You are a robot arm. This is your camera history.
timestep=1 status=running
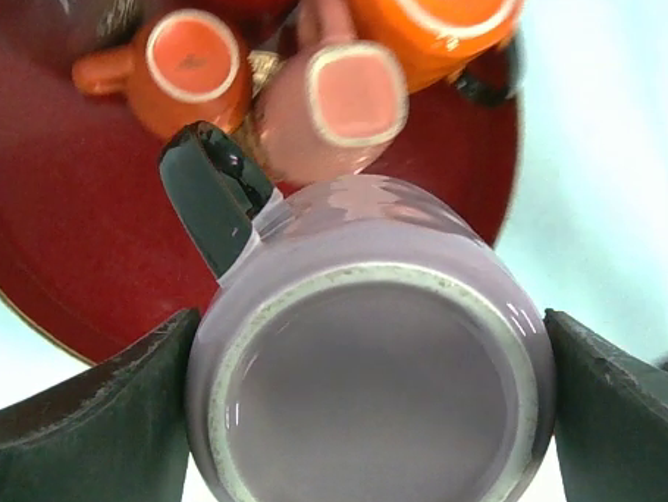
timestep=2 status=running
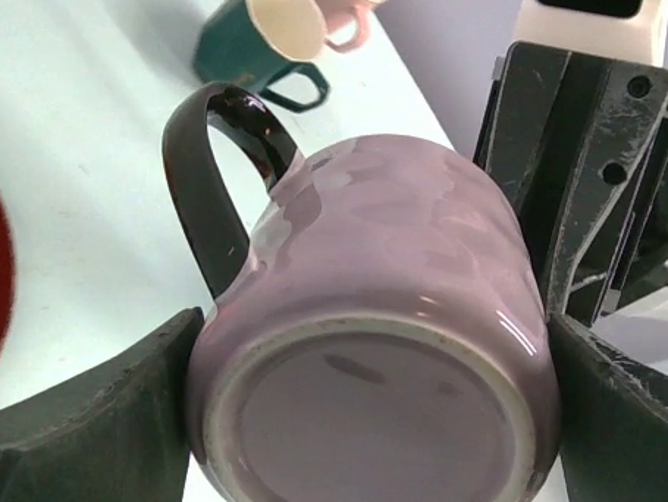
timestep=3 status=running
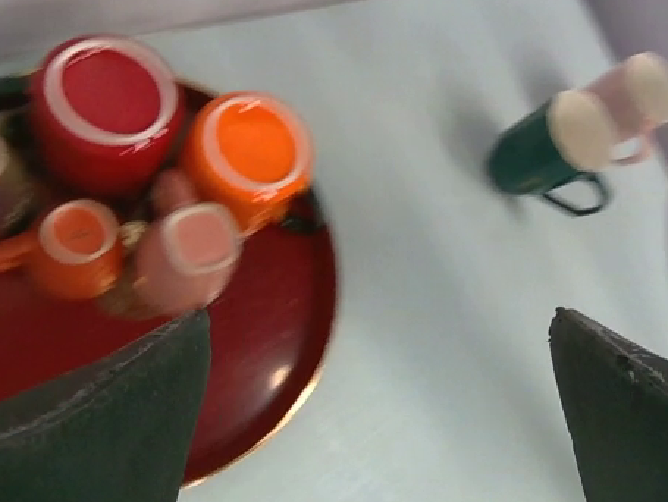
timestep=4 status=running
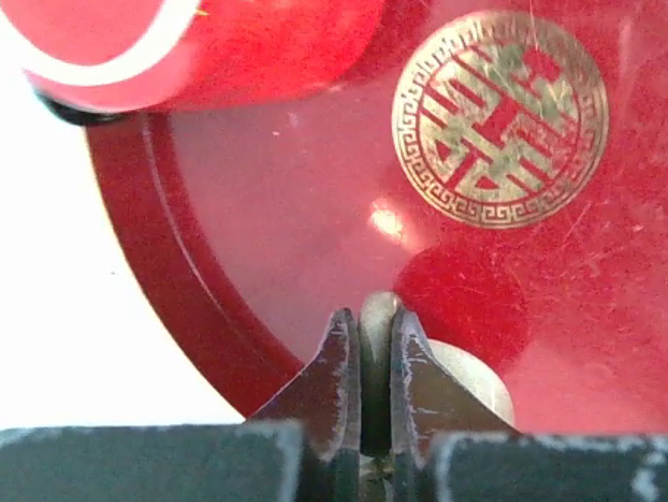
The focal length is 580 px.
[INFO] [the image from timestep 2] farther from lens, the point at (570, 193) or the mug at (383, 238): The point at (570, 193)
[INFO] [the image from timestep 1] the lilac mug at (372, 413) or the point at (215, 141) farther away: The point at (215, 141)
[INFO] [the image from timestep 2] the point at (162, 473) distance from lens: 10 centimeters
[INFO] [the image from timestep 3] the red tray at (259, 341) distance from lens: 44 centimeters
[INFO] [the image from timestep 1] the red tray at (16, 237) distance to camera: 29 centimeters
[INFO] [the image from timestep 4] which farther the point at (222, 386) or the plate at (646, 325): The point at (222, 386)
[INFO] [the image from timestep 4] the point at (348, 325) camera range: 13 centimeters
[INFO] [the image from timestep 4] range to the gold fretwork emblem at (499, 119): 19 centimeters
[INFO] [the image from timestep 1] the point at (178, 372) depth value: 12 centimeters
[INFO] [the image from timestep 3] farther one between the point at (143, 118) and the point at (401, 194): The point at (401, 194)
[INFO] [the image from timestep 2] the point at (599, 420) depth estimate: 9 centimeters
